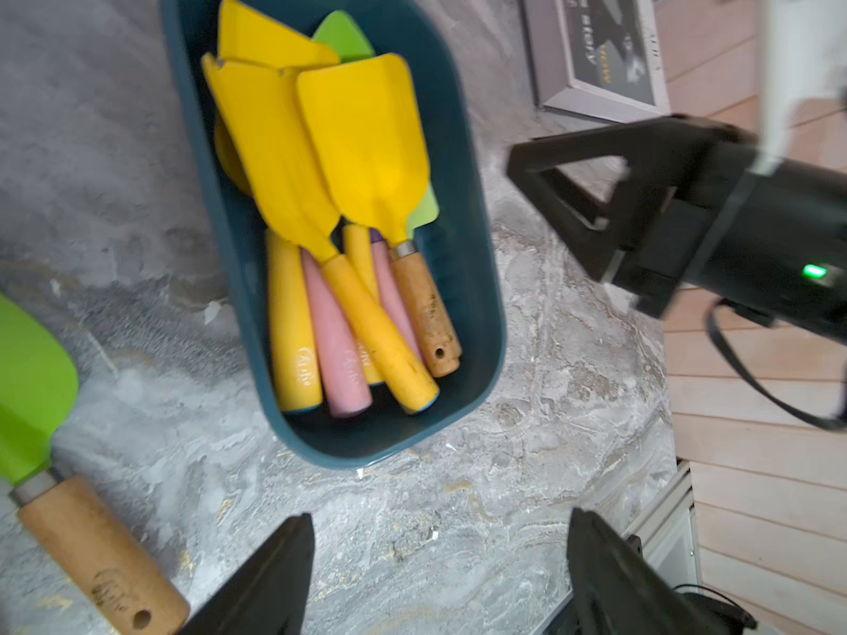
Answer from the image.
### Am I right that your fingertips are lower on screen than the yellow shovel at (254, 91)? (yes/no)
Yes.

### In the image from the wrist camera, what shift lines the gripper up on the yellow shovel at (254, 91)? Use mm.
Left: 88 mm / up: 104 mm.

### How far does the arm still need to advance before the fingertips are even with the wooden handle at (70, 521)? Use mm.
36 mm.

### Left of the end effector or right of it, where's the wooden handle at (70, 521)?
Left.

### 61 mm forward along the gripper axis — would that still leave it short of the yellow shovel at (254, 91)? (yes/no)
Yes.

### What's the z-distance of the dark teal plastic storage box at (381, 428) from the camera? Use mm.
207 mm.

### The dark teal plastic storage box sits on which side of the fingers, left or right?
Left.

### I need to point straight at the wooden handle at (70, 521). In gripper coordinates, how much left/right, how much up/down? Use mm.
Left: 156 mm / down: 49 mm.

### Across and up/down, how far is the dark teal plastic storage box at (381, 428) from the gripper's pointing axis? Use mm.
Left: 35 mm / down: 56 mm.

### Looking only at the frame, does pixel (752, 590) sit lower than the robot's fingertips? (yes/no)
Yes.

